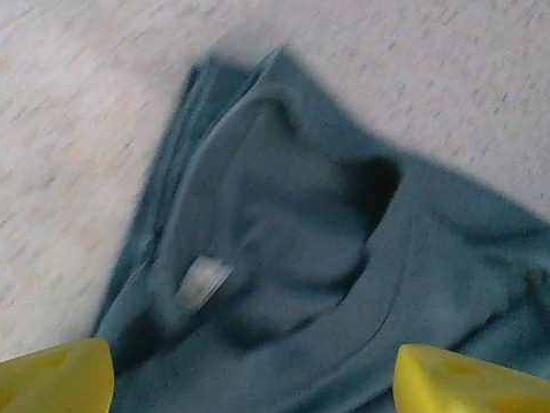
The distance between the lens and point (290, 274) is 0.228 m.
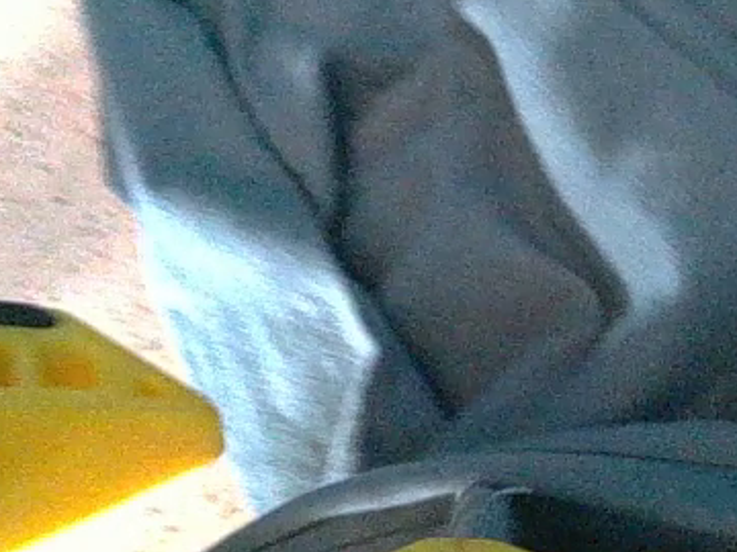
The distance between the lens and point (72, 1) is 0.304 m.
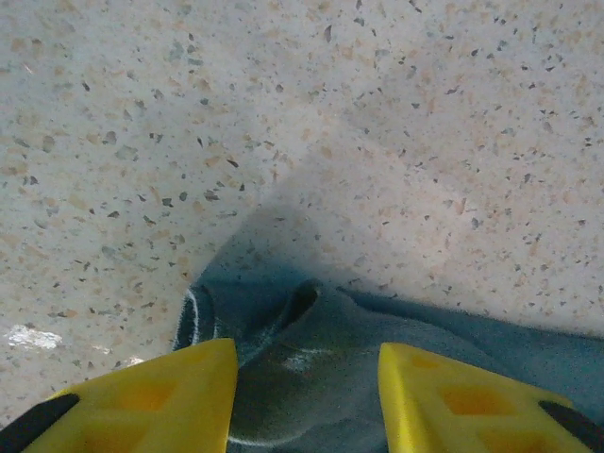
The distance between the lens and point (43, 110) is 0.092 m.
